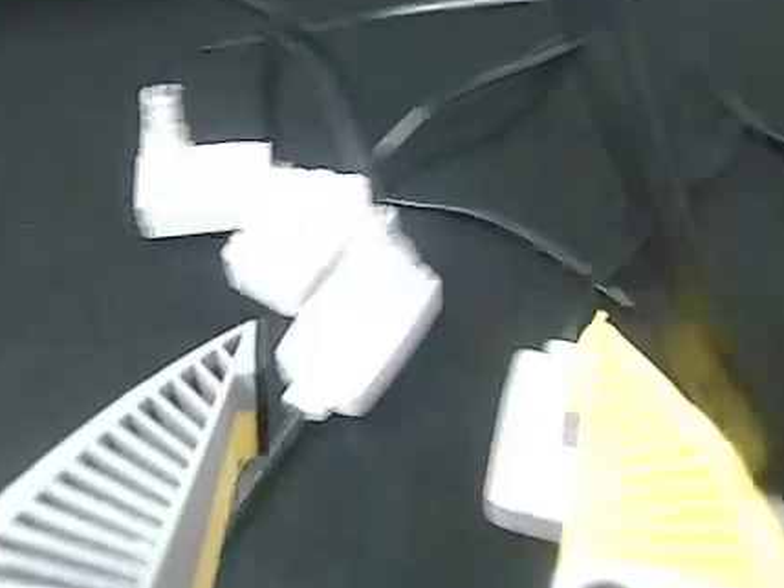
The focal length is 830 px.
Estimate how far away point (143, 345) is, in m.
0.28
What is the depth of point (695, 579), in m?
0.07
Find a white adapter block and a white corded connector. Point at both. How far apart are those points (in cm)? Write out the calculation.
White adapter block: at (301, 224), depth ~ 27.5 cm
White corded connector: at (367, 317), depth ~ 25.3 cm
Gap in the image plane ~ 3.4 cm
Depth gap = 27.5 - 25.3 = 2.2 cm
Straight-line distance = sqrt(gap in the image plane**2 + depth gap**2) = sqrt(3.4**2 + 2.2**2) = 4.0 cm
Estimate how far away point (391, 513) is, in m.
0.24
